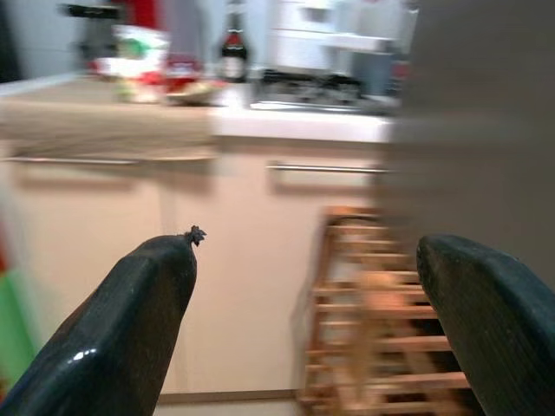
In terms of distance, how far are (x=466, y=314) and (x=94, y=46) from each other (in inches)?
41.21

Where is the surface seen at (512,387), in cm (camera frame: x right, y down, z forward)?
(4.3, 3.3, 6.4)

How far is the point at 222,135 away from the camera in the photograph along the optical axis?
60.0 cm

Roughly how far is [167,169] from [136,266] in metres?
0.579

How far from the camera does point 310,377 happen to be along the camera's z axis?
0.858 metres

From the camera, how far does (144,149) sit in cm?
58.0

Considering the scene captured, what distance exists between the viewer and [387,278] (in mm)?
478

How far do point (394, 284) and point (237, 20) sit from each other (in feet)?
2.693

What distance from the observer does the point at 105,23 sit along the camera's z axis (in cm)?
88.7

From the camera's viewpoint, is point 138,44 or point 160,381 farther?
point 138,44

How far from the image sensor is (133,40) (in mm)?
570

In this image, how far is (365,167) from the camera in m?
0.656

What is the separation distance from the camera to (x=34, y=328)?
75.8 centimetres

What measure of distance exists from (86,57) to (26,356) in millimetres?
710

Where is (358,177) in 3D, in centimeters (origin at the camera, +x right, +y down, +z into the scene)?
(14.8, -5.8, 66.3)

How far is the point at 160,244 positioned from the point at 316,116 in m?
0.561

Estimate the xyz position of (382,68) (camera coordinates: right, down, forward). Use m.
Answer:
(0.272, -0.372, 0.927)

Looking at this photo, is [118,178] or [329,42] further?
[329,42]

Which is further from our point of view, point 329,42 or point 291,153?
point 329,42

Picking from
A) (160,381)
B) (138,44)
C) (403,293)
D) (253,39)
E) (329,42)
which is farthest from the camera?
(253,39)

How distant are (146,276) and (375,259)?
0.495m

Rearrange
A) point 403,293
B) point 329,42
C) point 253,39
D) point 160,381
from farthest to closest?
point 253,39 > point 329,42 > point 403,293 > point 160,381

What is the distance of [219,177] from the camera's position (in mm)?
637
